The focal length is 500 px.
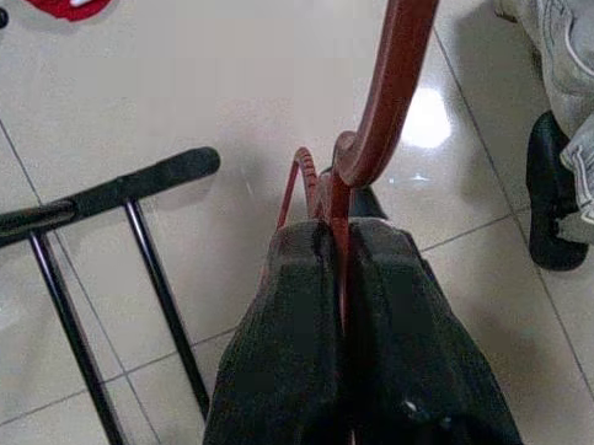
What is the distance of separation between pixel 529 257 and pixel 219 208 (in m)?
0.395

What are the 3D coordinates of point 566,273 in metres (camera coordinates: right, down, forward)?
(0.335, 0.063, 0.622)

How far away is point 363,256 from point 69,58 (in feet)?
2.209

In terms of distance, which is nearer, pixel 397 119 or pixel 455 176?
pixel 397 119

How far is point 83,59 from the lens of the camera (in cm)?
63.4

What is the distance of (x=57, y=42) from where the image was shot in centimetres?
63.4

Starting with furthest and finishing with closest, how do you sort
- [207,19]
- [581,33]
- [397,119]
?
[207,19], [581,33], [397,119]

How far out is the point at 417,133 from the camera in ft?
1.993

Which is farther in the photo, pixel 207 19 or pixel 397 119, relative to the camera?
pixel 207 19

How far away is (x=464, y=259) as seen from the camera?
0.634 metres

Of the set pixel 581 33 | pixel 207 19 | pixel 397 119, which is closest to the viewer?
pixel 397 119

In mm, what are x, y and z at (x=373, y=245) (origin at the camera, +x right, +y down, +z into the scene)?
(12, 4, 80)

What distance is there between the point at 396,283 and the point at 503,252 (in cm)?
60.7

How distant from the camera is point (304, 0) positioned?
23.06 inches

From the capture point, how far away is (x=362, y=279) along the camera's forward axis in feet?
0.242

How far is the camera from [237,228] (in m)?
0.645

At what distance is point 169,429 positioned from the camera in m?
0.718

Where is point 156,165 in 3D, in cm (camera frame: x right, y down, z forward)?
(-18.1, -7.4, 63.9)

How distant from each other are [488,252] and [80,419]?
0.613m

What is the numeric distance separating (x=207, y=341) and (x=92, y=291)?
0.174 meters

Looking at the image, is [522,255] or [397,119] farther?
[522,255]

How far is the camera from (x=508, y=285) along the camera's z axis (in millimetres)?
633

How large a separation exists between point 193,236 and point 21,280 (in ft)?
0.869
